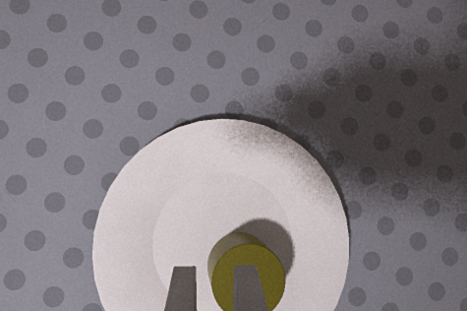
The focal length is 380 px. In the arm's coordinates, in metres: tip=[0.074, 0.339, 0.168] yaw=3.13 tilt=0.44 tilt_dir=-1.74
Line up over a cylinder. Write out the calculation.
Cylinder: at (244, 254)
Going straight down, the gripper lands at: (191, 207)
Error right in the picture ~ 0.034 m
Error up in the picture ~ -0.028 m
Picture right, in the arm's axes = (cos(yaw), sin(yaw)) = (cos(3.13), sin(3.13)) = (-1.000, 0.012)
Picture up, in the arm's axes = (-sin(yaw), cos(yaw)) = (-0.012, -1.000)
Move = error right * picture right + error up * picture up = 0.034 * (-1.000, 0.012) + (-0.028) * (-0.012, -1.000) = (-0.034, 0.028) m
Goal = tip + move = (0.074, 0.339) + (-0.034, 0.028) = (0.040, 0.367) m
Distance to move = sqrt((-0.034)**2 + 0.028**2) = 0.044 m
Lined up already (within 0.02 m)? 0.044 >= 0.02, so no
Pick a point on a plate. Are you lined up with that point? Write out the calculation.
Plate: at (209, 205)
Going straight down, the gripper lands at: (191, 207)
Error right in the picture ~ 0.015 m
Error up in the picture ~ 0.002 m
Picture right, in the arm's axes = (cos(yaw), sin(yaw)) = (cos(3.13), sin(3.13)) = (-1.000, 0.012)
Picture up, in the arm's axes = (-sin(yaw), cos(yaw)) = (-0.012, -1.000)
Move = error right * picture right + error up * picture up = 0.015 * (-1.000, 0.012) + 0.002 * (-0.012, -1.000) = (-0.015, -0.002) m
Goal = tip + move = (0.074, 0.339) + (-0.015, -0.002) = (0.059, 0.337) m
Distance to move = sqrt((-0.015)**2 + (-0.002)**2) = 0.015 m
Lined up (within 0.02 m)? 0.015 < 0.02, so yes
